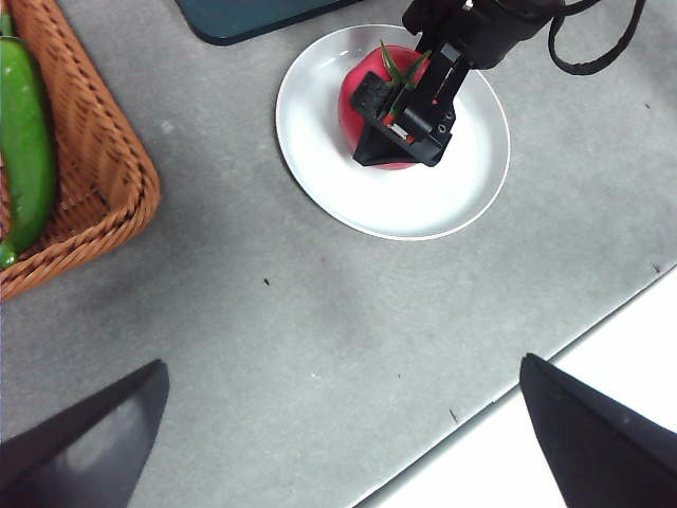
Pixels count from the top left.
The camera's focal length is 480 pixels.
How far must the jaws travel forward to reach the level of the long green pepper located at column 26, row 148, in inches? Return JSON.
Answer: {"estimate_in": 7.7}
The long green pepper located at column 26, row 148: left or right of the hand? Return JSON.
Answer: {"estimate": "left"}
